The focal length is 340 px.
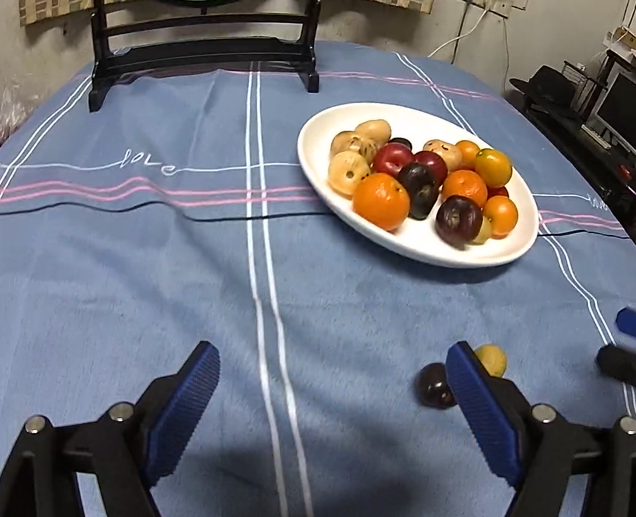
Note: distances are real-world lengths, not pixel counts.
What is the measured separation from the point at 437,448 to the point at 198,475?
139mm

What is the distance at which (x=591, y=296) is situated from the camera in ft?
0.862

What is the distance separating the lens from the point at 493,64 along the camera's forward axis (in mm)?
1090

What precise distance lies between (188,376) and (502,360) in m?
0.196

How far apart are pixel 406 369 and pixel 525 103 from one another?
1.377 metres

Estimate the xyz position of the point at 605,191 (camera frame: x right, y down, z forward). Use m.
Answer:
(0.908, -0.210, 0.754)

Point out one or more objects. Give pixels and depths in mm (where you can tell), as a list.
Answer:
- blue tablecloth (112, 289): 206 mm
- small yellow fruit (493, 357): 196 mm
- dark plum (432, 385): 181 mm
- plate (473, 254)

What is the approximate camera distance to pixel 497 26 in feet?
3.155

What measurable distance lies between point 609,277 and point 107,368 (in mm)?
492

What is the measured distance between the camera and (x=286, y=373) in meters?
0.188

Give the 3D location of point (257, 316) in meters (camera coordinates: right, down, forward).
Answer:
(-0.038, 0.036, 0.206)

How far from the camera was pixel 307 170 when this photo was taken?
268 millimetres

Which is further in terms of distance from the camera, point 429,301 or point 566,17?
point 566,17

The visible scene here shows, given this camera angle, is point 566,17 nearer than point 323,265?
No

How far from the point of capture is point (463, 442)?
0.173m

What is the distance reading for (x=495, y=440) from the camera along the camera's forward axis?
7.0cm

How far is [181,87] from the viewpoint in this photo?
16.37 inches

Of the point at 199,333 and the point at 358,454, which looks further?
the point at 199,333
